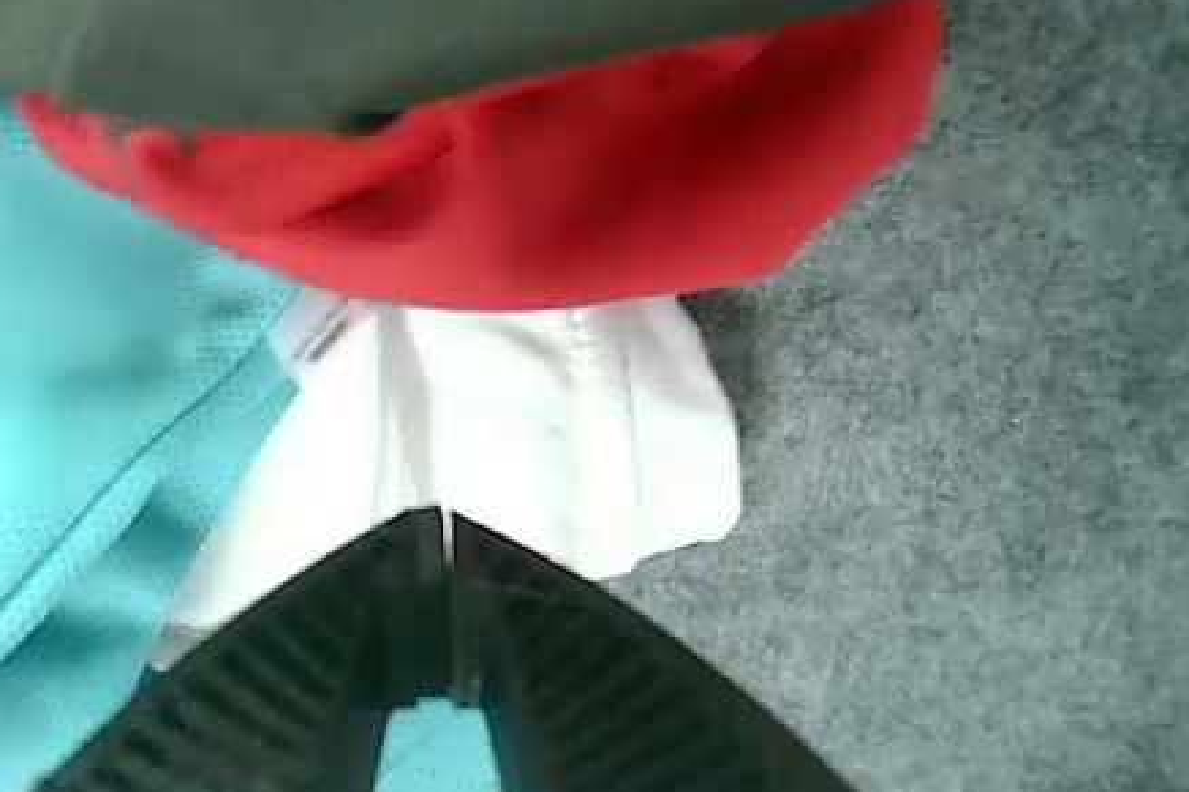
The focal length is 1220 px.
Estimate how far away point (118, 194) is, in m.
0.165
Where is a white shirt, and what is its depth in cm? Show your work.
Location: (523, 428)
Edge pixels: (250, 472), (727, 406)
Size in pixels = √((727 - 250)² + (472 - 406)²) = 482 px
Physical size ≈ 7.7 cm
Distance = focal length · physical size / size in pixels = 1220 · 7.7 / 482 = 19.5 cm
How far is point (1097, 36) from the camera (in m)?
0.208
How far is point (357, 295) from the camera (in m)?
0.155
